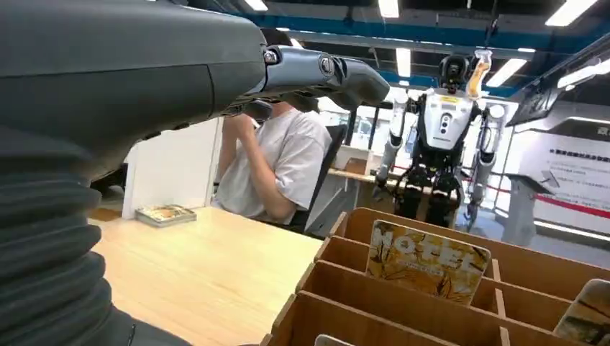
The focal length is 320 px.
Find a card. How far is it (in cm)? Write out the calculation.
Pixel: (427, 260)
Edges: (370, 246), (480, 278)
Apparent size = sqrt((480 - 370)^2 + (278 - 246)^2) = 115 px
Actual size ≈ 4.7 cm
Depth = focal length * actual size / apparent size = 320 * 4.7 / 115 = 13.1 cm
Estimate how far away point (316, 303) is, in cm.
13.8
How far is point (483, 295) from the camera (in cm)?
15.2
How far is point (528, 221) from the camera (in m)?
2.845
